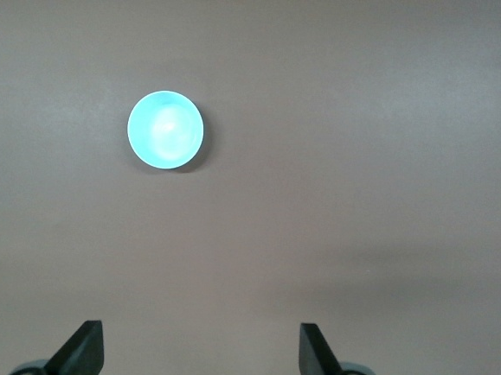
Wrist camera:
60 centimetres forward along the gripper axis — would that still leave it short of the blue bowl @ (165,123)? no
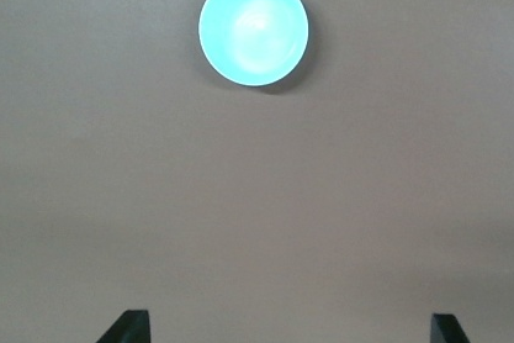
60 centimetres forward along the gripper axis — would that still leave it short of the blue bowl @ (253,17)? no
